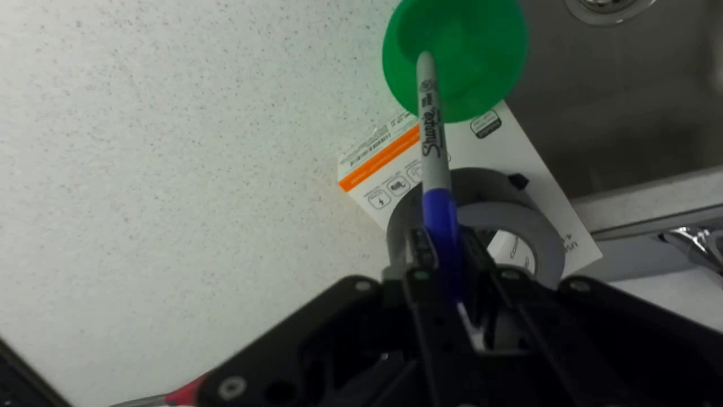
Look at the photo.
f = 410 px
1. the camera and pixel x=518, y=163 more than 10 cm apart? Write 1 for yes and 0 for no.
1
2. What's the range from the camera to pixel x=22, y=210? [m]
Estimated at 0.357 m.
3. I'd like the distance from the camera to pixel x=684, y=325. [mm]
Its depth is about 102 mm.
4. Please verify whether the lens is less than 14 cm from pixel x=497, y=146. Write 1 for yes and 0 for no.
0
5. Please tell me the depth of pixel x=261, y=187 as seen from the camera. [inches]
Estimated at 14.0 in.
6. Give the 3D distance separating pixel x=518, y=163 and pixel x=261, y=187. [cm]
Straight line: 20.9 cm.
